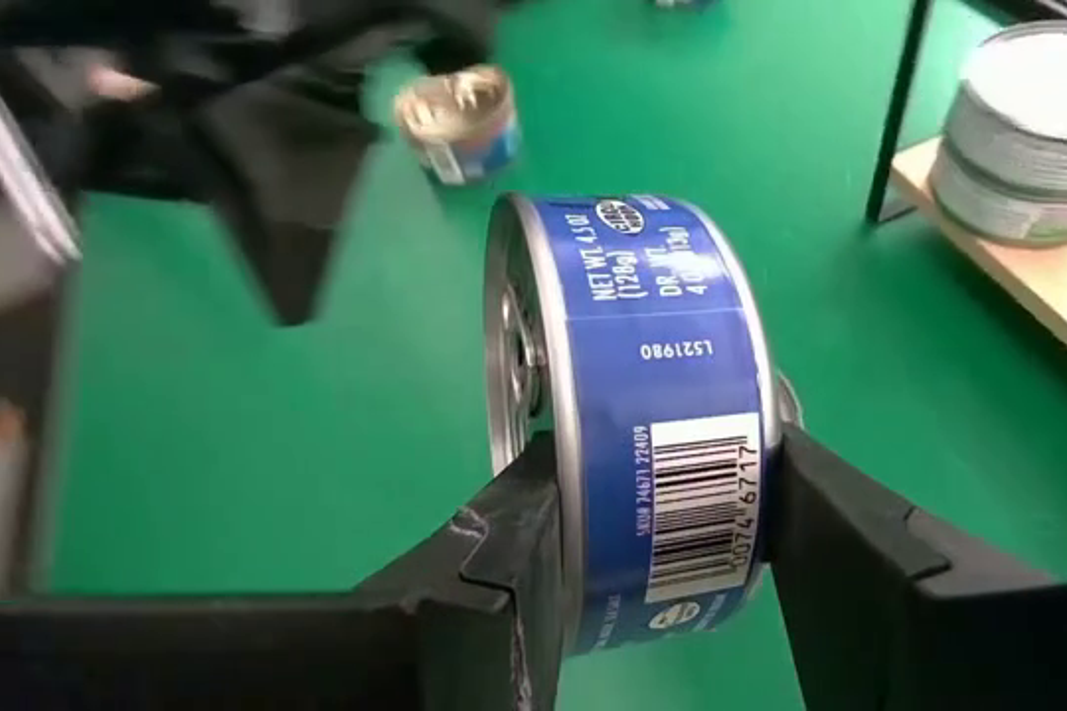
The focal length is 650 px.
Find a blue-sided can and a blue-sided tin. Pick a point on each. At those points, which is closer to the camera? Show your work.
Blue-sided can: at (455, 107), depth ≈ 44.9 cm
Blue-sided tin: at (627, 356), depth ≈ 8.8 cm
Comparison: 8.8 < 44.9
Answer: blue-sided tin
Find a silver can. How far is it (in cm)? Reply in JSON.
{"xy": [1062, 117], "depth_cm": 26.3}
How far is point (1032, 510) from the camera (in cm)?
28.3
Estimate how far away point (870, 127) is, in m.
0.437
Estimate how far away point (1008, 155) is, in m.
0.273
